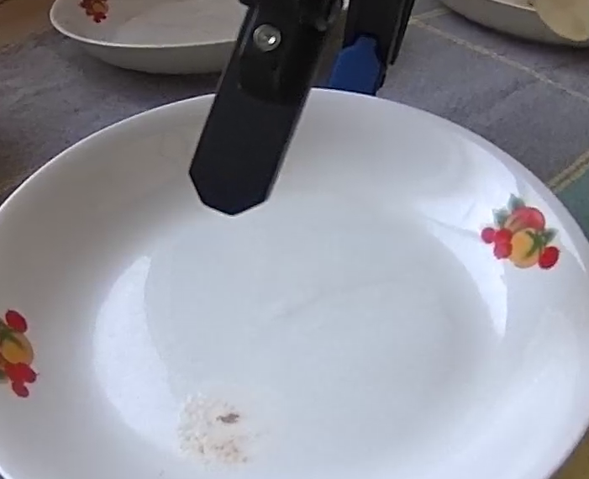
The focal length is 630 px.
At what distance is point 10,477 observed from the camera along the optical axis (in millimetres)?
105

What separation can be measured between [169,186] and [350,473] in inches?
4.50

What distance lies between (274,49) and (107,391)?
0.095 meters

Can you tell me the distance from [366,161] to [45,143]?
0.501 ft

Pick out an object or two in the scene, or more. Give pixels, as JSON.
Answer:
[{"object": "white dish", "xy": [522, 8]}]

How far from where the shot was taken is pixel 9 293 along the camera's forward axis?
15.7cm

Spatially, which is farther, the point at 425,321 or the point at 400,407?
the point at 425,321

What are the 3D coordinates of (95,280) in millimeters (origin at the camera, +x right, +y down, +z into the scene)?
(-59, 11, 180)

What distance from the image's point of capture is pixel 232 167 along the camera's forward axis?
132mm

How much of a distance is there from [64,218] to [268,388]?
82mm

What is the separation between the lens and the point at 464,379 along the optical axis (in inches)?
6.28

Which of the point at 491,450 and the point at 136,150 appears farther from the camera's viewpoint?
the point at 136,150

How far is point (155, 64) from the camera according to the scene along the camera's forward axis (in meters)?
0.295

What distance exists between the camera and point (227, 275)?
0.612ft

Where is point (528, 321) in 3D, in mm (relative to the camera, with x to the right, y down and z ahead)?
(64, 21, 163)

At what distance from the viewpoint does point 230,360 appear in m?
0.164

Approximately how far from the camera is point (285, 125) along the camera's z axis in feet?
0.418

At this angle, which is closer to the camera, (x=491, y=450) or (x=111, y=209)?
(x=491, y=450)
